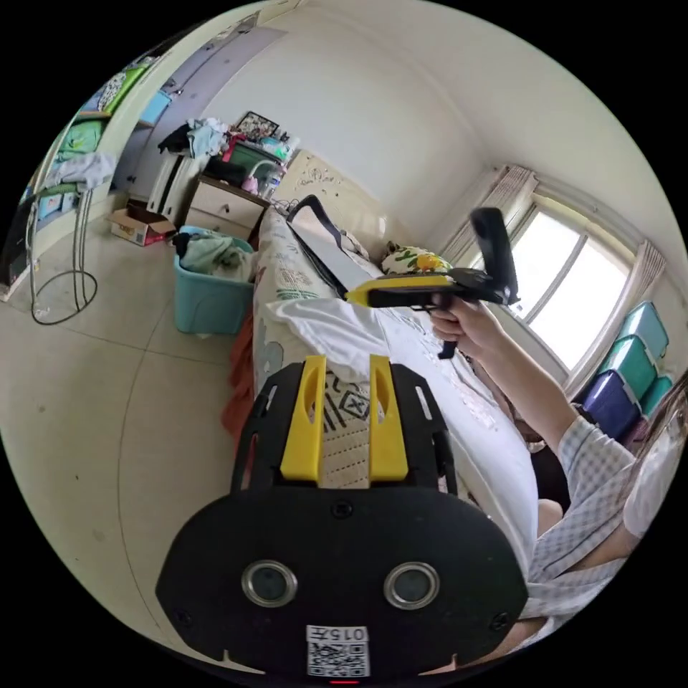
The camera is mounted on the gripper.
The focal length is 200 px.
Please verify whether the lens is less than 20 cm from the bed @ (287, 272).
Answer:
No
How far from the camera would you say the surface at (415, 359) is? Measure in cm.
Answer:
38.2
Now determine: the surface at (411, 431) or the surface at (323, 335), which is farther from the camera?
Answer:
surface at (323, 335)
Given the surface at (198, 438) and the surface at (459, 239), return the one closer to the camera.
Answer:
surface at (198, 438)
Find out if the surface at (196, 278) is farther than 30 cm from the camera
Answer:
Yes
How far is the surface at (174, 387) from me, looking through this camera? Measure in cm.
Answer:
47.6
